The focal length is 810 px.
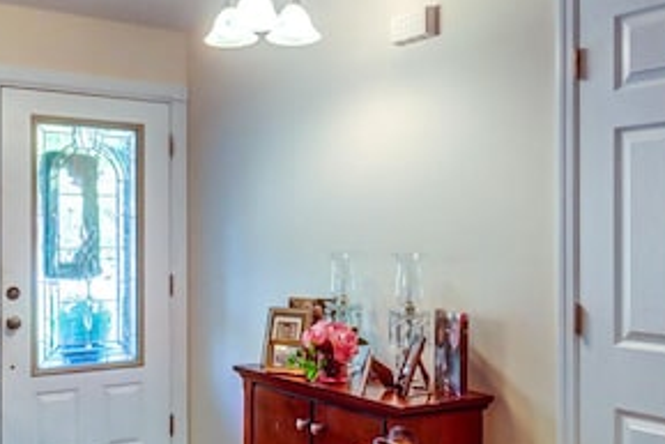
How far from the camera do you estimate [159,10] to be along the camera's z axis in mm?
3820

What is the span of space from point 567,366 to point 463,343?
12.1 inches

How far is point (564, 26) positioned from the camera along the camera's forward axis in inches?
97.3

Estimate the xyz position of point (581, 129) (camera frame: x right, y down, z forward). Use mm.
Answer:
(697, -264, 2437)

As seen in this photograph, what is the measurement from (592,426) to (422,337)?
1.87ft

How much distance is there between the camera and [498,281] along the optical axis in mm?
2650

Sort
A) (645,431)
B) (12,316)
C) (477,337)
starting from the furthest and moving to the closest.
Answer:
(12,316), (477,337), (645,431)

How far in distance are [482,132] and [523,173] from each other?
0.21 metres

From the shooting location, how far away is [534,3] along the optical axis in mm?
2555

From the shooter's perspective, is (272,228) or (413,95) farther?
(272,228)

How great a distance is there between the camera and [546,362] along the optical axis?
253cm

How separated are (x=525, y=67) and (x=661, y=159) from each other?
50 cm

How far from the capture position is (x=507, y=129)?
261cm

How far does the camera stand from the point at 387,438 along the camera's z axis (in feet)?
7.72

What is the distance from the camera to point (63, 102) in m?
3.68

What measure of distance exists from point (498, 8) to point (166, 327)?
2.28 m

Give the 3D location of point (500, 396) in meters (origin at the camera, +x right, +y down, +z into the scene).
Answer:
(0.51, 0.55, 2.65)

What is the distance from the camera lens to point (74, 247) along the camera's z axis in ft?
12.2

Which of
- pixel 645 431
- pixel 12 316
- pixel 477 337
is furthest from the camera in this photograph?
pixel 12 316

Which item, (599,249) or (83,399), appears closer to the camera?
(599,249)

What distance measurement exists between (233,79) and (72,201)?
3.14ft

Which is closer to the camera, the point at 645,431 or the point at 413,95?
the point at 645,431

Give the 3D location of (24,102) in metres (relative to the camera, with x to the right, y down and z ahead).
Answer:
(-1.41, -0.55, 3.56)
